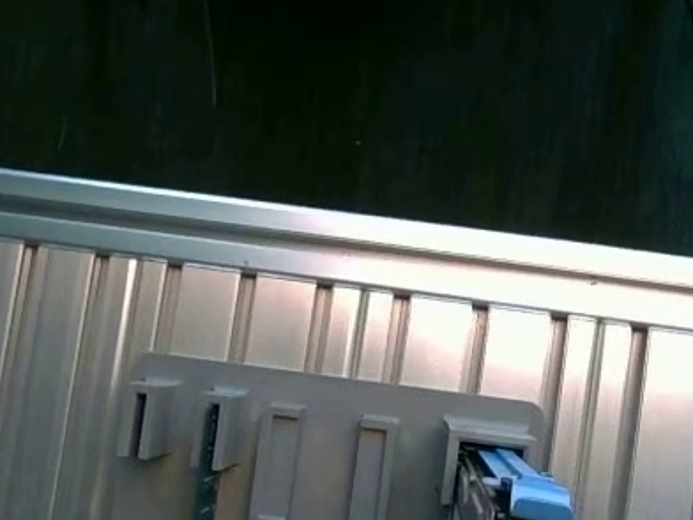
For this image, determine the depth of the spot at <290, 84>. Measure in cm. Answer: 118.0 centimeters
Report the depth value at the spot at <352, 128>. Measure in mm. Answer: 1154 millimeters
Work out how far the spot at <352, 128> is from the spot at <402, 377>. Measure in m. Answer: 0.856 meters
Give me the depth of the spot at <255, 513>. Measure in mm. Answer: 324 millimeters
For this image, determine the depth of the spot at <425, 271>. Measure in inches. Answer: 13.8 inches
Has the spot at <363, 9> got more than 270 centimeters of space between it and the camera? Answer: no
